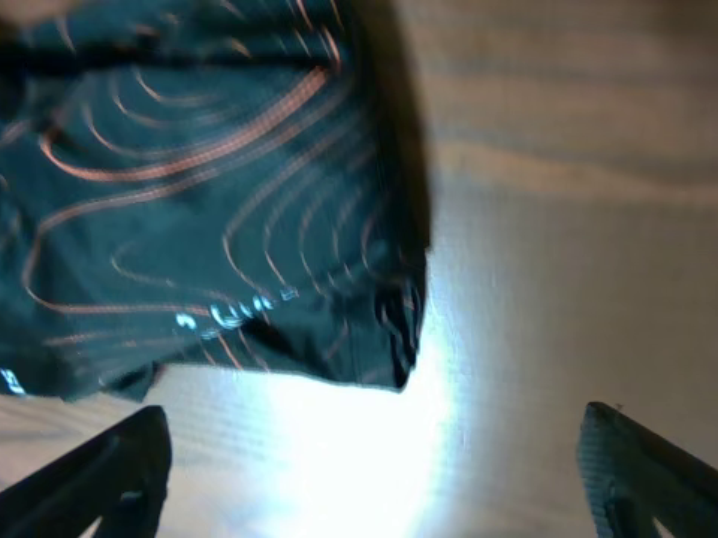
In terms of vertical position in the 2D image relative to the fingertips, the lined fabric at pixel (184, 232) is further up.
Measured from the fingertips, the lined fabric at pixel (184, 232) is 5.0 inches away.
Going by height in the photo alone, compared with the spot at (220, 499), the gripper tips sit higher.
